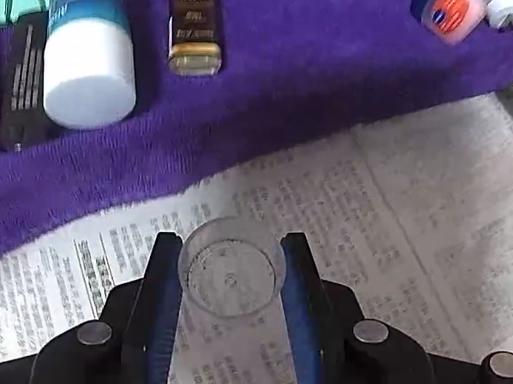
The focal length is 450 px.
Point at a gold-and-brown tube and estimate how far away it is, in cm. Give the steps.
Position in the image: (193, 14)
Endpoints: (169, 13), (220, 13)
Apparent size = 220 − 169 = 51 px
Actual size ≈ 2.4 cm
Depth = focal length × actual size ÷ apparent size = 450 × 2.4 ÷ 51 = 21.2 cm
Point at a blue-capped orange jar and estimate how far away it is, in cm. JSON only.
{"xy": [448, 7], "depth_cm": 21.1}
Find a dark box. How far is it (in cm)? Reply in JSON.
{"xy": [24, 84], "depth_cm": 17.1}
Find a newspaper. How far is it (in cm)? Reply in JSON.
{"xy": [385, 195], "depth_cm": 18.1}
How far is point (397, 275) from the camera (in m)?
0.162
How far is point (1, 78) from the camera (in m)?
0.179
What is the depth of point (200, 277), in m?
0.124
